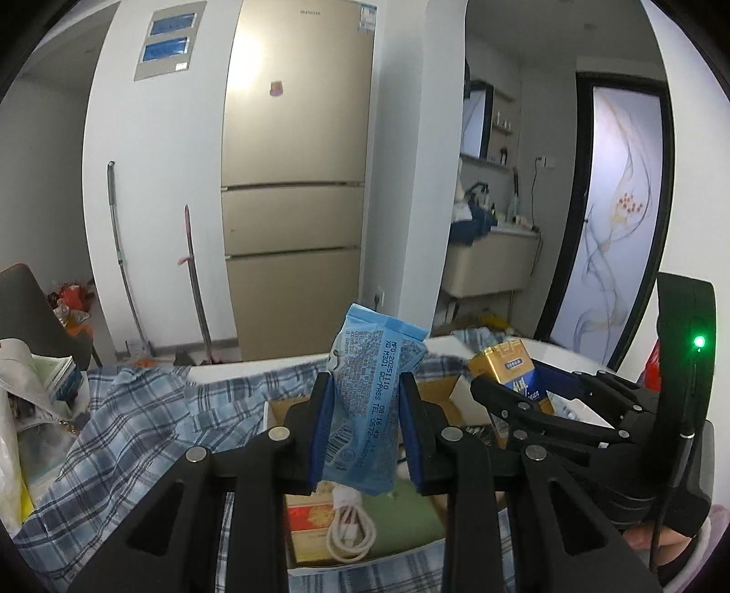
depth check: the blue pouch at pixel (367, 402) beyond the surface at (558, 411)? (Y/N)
N.

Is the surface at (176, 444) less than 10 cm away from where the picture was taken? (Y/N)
N.

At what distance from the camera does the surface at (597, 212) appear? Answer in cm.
The surface at (597, 212) sits about 129 cm away.

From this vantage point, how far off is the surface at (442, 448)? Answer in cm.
It's roughly 7 cm from the lens.

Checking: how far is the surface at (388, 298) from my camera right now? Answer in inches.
Close to 59 in.

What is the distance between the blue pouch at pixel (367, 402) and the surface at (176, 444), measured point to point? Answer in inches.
Close to 11 in.

